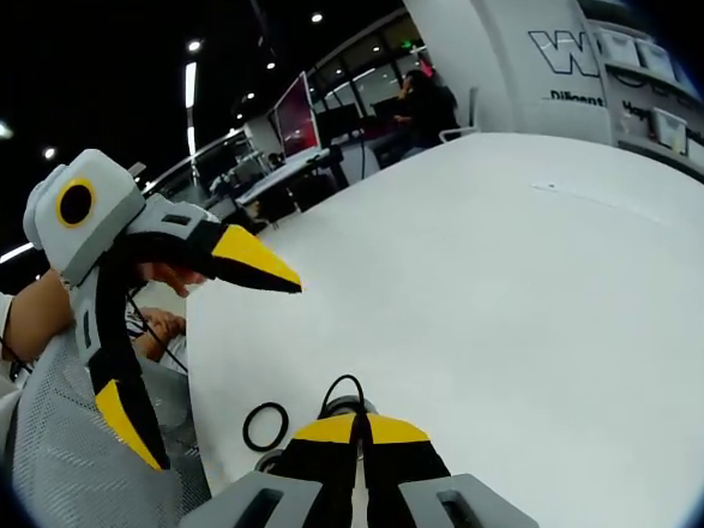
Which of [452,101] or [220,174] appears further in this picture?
[220,174]

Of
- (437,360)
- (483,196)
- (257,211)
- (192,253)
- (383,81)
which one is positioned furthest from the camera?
(257,211)

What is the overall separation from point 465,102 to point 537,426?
7.606 feet

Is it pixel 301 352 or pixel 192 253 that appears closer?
pixel 192 253

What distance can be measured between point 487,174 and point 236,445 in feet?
1.867

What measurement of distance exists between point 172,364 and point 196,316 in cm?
39.3

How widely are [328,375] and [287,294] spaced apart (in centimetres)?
15.2

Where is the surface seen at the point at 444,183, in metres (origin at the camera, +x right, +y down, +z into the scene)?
(0.180, -0.163, 0.461)

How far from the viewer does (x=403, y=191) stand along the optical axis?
49.1 cm

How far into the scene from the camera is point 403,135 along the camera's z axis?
70.97 inches

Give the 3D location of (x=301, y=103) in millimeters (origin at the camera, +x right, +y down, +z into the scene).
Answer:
(-136, -430, 571)

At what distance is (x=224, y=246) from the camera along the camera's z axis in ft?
0.370

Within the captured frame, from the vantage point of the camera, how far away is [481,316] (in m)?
0.181

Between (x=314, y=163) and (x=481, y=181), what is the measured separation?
41.2cm

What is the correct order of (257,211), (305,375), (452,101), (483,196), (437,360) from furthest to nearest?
1. (257,211)
2. (452,101)
3. (483,196)
4. (305,375)
5. (437,360)

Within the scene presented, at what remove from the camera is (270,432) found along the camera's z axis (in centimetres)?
15.7

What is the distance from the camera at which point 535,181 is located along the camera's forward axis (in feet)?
1.141

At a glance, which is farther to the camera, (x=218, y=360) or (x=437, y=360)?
(x=218, y=360)

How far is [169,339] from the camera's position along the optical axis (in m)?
0.638

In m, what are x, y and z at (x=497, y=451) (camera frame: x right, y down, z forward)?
(0.081, 0.102, 0.094)

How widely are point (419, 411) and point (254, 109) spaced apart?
5.252m

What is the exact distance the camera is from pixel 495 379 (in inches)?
5.23

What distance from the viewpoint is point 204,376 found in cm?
23.9
